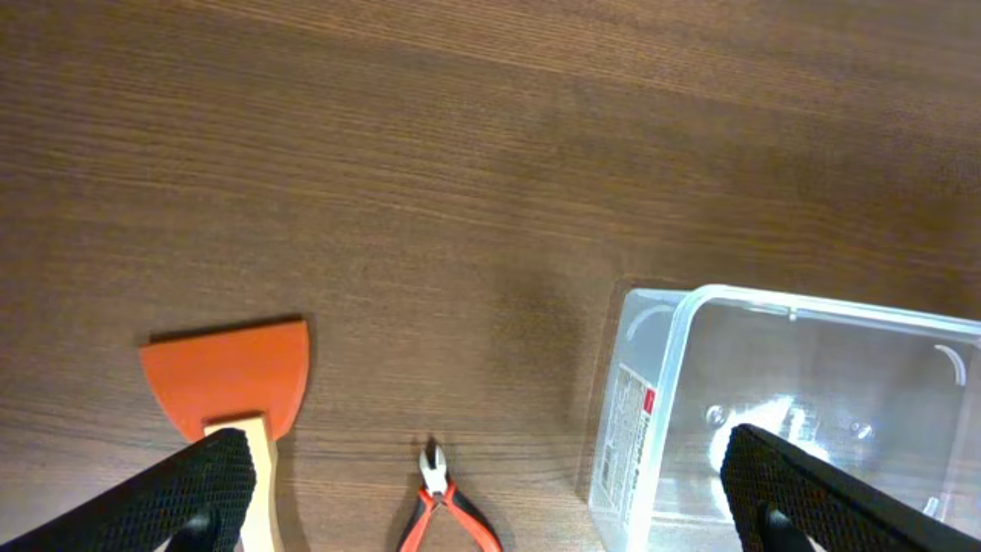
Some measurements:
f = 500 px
**Question:** Which side of the photo is the container at (849, 376) not on, right or left? Answer in JSON.
**Answer:** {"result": "left"}

**Question:** If air were blown at the wooden handle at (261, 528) from the outside inward toward the photo's middle, which way would the wooden handle be pushed, right or left? Answer in JSON.
**Answer:** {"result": "right"}

**Question:** If the two vertical halves of the frame changed places, would the wooden handle be found to the right of the centre line? Answer in JSON.
**Answer:** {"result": "yes"}

